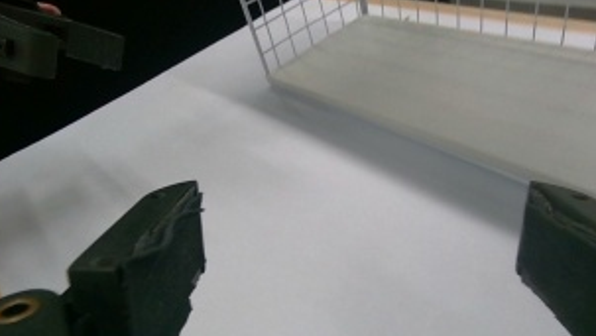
| measured depth of the spot at pixel [567, 256] | 3 inches |
| sensor-to-spot at pixel [575, 238] distance | 3 inches |
| distance from camera to the spot at pixel [343, 103] | 15 inches |
| range delta the spot at pixel [260, 213] minus the spot at pixel [478, 287] | 4 inches |
